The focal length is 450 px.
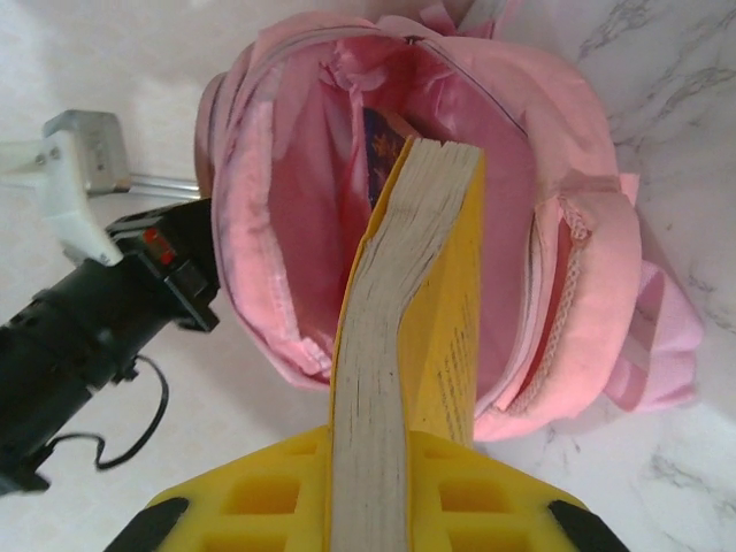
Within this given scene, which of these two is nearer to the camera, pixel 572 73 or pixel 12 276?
pixel 572 73

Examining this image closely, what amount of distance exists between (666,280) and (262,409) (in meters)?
0.670

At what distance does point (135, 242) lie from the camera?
0.771 ft

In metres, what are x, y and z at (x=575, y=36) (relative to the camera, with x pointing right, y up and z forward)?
(0.150, 0.176, 0.323)

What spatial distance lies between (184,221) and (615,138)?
0.270 m

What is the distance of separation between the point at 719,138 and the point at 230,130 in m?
0.252

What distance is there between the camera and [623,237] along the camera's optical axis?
0.234 metres

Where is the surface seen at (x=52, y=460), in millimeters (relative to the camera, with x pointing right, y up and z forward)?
(-460, -263, 653)

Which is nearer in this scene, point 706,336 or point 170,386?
point 706,336

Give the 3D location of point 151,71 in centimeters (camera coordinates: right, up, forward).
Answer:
(-26.0, 25.0, 53.9)

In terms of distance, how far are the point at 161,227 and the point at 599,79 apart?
292 millimetres

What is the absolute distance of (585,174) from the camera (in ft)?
0.810

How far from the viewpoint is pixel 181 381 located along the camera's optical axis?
2.440ft

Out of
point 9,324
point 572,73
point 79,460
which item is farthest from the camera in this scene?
point 79,460

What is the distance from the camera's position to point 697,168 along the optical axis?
0.234 meters

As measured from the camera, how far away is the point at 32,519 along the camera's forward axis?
624 millimetres

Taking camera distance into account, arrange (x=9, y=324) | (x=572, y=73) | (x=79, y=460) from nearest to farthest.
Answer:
(x=9, y=324) → (x=572, y=73) → (x=79, y=460)

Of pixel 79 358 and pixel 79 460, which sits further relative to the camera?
pixel 79 460

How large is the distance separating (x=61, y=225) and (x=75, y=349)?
0.215 ft

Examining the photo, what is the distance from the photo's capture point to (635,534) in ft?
0.840

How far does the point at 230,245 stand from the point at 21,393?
4.68 inches

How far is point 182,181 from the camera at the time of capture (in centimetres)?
80.4

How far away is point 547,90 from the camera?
0.268 meters
